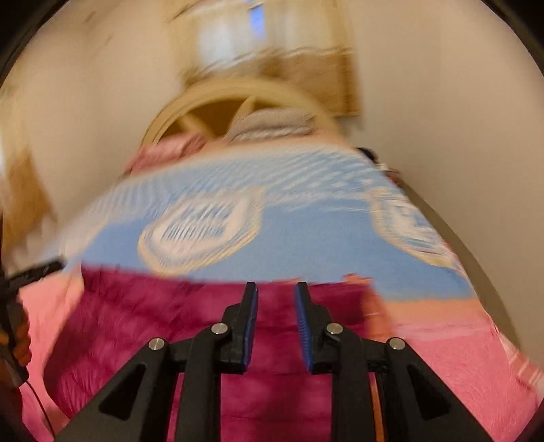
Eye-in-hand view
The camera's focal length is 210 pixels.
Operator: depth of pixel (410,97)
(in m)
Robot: about 1.133 meters
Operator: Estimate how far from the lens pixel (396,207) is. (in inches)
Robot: about 16.7 inches
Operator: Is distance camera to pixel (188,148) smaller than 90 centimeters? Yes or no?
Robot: no
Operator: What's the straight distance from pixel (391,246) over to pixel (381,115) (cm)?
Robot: about 155.5 centimeters
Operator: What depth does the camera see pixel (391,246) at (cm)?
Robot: about 33.2 centimeters
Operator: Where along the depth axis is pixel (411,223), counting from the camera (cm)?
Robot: about 37.2 centimeters
